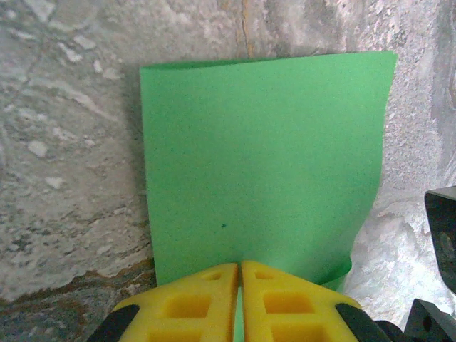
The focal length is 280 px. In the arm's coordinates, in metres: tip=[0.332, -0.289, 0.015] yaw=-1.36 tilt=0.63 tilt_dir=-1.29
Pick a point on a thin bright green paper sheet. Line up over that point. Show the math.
Thin bright green paper sheet: pixel (263, 149)
Going straight down, the gripper lands at: (235, 276)
Error right in the picture ~ 0.008 m
Error up in the picture ~ 0.043 m
Picture right, in the arm's axes = (cos(yaw), sin(yaw)) = (cos(-1.36), sin(-1.36)) = (0.209, -0.978)
Picture up, in the arm's axes = (-sin(yaw), cos(yaw)) = (0.978, 0.209)
Move = error right * picture right + error up * picture up = 0.008 * (0.209, -0.978) + 0.043 * (0.978, 0.209) = (0.044, 0.001) m
Goal = tip + move = (0.332, -0.289) + (0.044, 0.001) = (0.376, -0.288) m
Length of the move = sqrt(0.044**2 + 0.001**2) = 0.044 m
Lined up before moving (within 0.02 m)? 0.044 >= 0.02, so no
